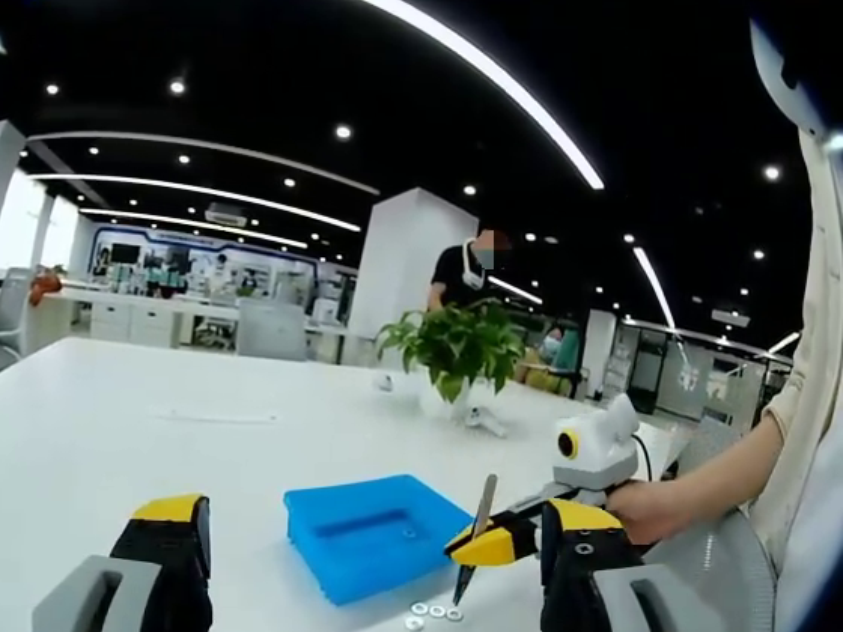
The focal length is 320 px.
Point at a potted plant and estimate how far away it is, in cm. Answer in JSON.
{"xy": [470, 343], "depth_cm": 73.6}
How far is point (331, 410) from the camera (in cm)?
72.7
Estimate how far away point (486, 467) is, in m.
0.55
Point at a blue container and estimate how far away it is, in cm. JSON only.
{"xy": [372, 536], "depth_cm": 30.7}
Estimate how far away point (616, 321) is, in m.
4.65
